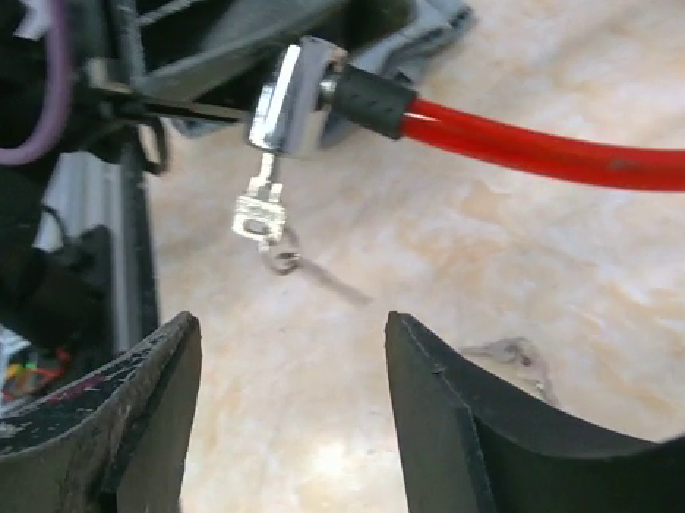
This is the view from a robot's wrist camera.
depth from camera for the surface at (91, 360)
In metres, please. 0.415 m
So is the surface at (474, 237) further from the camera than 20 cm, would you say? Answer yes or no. yes
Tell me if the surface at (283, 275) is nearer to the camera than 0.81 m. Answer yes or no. yes
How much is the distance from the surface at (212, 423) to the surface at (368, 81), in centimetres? 25.1 cm
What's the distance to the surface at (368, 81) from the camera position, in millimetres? 184 mm
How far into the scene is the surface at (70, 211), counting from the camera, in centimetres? 56.1 cm
